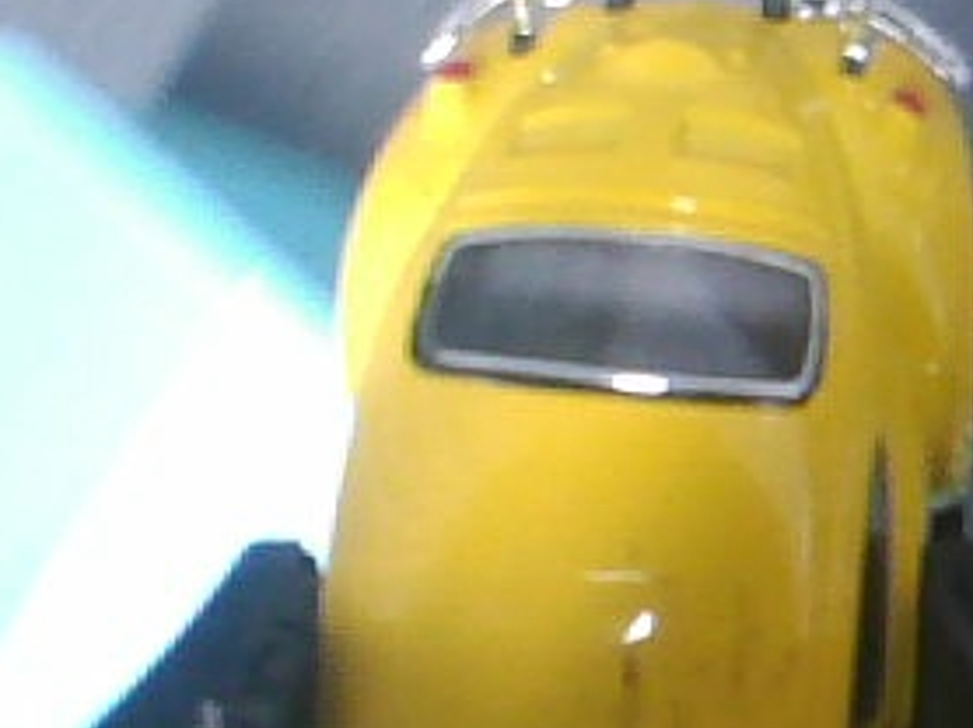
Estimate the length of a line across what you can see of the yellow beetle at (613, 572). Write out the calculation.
Actual span ~ 3.5 cm
Edges: (330, 558), (917, 589)
Span in pixels = sqrt((917 - 330)**2 + (589 - 558)**2) = 588 px
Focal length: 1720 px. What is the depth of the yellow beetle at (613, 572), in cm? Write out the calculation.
Distance = focal length * actual span / span in pixels = 1720 * 3.5 / 588 = 10.2 cm
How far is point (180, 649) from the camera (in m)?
0.096
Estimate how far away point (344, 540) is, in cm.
10.5
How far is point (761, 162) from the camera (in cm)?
11.2
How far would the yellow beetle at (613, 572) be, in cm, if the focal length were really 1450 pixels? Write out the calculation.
Distance = focal length * actual span / span in pixels = 1450 * 3.5 / 588 = 8.6 cm
